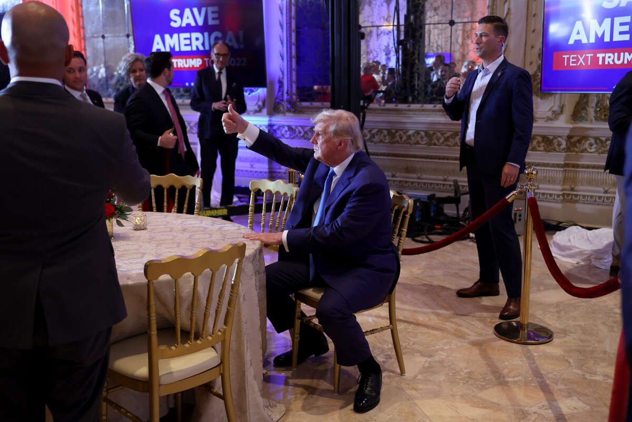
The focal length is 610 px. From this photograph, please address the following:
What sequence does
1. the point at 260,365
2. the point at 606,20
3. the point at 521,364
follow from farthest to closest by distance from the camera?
the point at 606,20
the point at 521,364
the point at 260,365

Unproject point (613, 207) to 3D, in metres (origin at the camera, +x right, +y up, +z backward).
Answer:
(2.72, 0.04, -5.55)

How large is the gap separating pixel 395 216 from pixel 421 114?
270 cm

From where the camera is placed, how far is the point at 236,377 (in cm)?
240

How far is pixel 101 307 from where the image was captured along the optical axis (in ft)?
5.26

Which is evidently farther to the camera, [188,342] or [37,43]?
[188,342]

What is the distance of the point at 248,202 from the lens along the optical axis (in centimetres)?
667

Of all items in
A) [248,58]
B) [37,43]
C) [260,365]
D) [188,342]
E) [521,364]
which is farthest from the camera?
[248,58]

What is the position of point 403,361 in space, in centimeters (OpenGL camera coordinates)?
(43, -74, -298)

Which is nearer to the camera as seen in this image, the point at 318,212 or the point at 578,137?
the point at 318,212

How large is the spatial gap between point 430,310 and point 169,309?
201cm

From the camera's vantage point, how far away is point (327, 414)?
2.60m

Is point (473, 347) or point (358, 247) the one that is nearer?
point (358, 247)

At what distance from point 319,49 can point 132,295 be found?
502 centimetres

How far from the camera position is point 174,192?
4.75 metres

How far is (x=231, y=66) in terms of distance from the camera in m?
6.87

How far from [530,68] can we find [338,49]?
1937 mm

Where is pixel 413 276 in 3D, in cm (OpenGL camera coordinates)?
(71, -48, -443)

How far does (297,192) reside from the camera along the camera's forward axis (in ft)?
11.0

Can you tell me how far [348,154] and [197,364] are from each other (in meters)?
1.20

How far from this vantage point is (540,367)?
301cm

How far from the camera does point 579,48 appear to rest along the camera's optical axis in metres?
5.38

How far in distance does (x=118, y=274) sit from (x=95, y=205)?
709 mm
